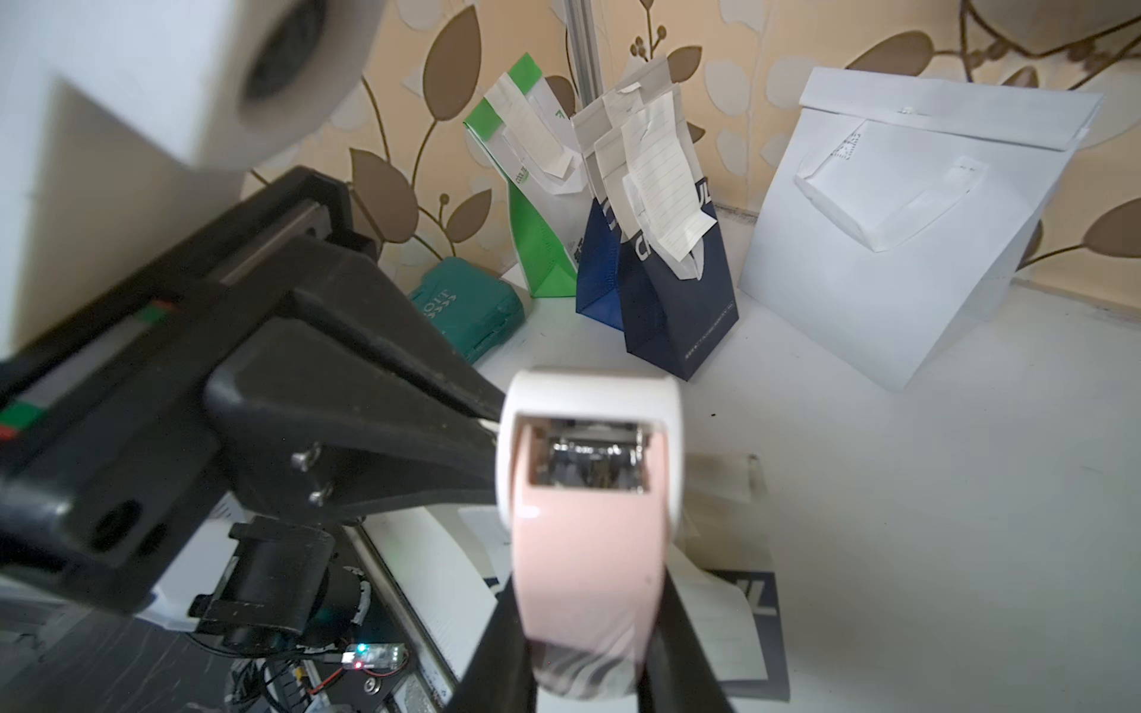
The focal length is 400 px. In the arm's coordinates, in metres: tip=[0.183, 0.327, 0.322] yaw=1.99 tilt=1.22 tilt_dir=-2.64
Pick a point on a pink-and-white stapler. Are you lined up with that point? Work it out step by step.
Pink-and-white stapler: at (589, 493)
Going straight down, the gripper lands at: (582, 576)
Offset right in the picture ≈ 0.010 m
Offset up in the picture ≈ 0.001 m
Picture right, in the arm's axes = (cos(yaw), sin(yaw)) = (cos(1.99), sin(1.99)) = (-0.407, 0.913)
Picture up, in the arm's axes = (-sin(yaw), cos(yaw)) = (-0.913, -0.407)
Move = offset right · picture right + offset up · picture up = 0.010 · (-0.407, 0.913) + 0.001 · (-0.913, -0.407) = (-0.005, 0.009) m
Goal = tip + move = (0.183, 0.327) + (-0.005, 0.009) = (0.178, 0.336) m
Length of the move = √((-0.005)² + 0.009²) = 0.010 m
Lined up (within 0.02 m)? 0.010 < 0.02, so yes
